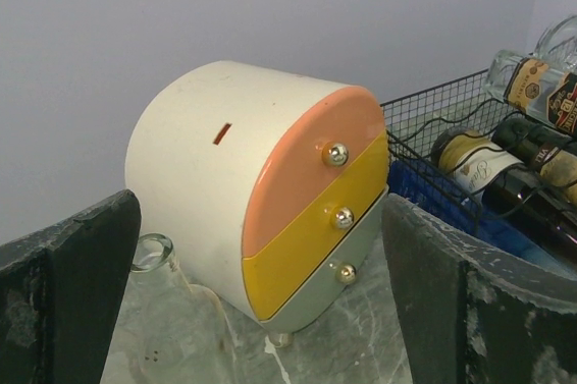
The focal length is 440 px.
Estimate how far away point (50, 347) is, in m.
0.09
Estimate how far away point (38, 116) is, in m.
0.54
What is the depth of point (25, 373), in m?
0.08
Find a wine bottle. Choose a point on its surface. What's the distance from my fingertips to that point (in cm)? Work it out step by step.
Where the fingertips would meet: at (259, 201), depth ≈ 14.9 cm
Wine bottle: at (483, 167), depth ≈ 54.7 cm
Ahead = object depth - fingertip depth = 54.7 - 14.9 = 39.8 cm
Right of the fingertips ≈ 26.4 cm
Down from the fingertips ≈ 0.5 cm
Total distance = sqrt(ahead^2 + right^2 + down^2) = sqrt(39.8^2 + 26.4^2 + 0.5^2) = 47.8 cm
